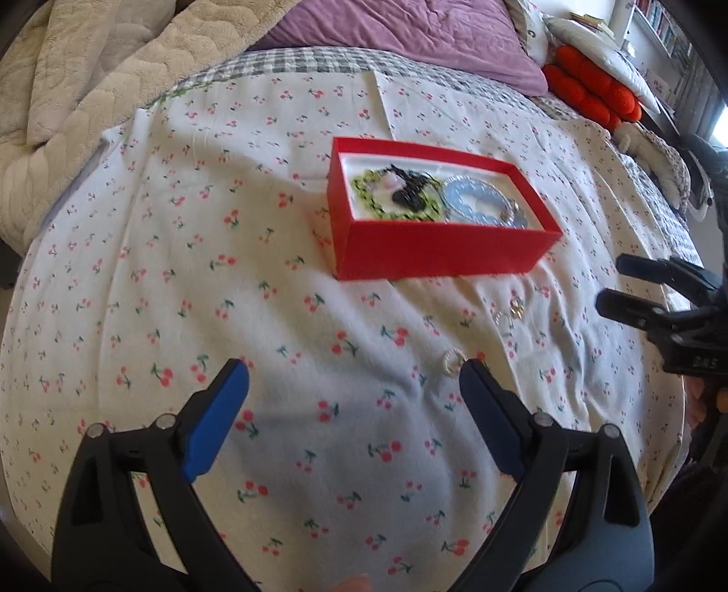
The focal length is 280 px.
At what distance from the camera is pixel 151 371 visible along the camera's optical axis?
14.0 centimetres

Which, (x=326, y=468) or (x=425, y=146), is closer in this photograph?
(x=326, y=468)

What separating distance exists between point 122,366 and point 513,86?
0.896 meters

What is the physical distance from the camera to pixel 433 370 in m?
0.166

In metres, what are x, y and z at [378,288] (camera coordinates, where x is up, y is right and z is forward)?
(-0.001, 0.018, 0.188)

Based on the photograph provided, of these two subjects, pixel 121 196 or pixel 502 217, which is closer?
pixel 502 217

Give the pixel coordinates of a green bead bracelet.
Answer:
(364, 182)

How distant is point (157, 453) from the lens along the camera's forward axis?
0.051 m

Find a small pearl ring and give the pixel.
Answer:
(452, 363)

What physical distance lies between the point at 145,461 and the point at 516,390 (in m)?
0.203

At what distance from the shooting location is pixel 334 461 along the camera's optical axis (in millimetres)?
130

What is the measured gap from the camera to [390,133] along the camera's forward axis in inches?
11.28

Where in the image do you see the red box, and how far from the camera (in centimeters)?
[437,251], 17.4 centimeters

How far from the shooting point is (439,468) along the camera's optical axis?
0.439 ft

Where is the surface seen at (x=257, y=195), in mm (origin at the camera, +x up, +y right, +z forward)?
(72, -74, 204)

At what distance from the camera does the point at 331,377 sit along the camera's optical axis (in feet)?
0.505

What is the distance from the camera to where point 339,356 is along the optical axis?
0.527 ft

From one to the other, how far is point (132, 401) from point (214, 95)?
0.338 metres

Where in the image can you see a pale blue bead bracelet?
(460, 191)

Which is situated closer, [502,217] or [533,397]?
[533,397]

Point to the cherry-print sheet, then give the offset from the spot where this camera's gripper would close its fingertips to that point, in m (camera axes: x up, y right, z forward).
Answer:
[137, 273], offset (0.045, -0.169, 0.043)

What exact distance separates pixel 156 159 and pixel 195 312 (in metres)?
0.216
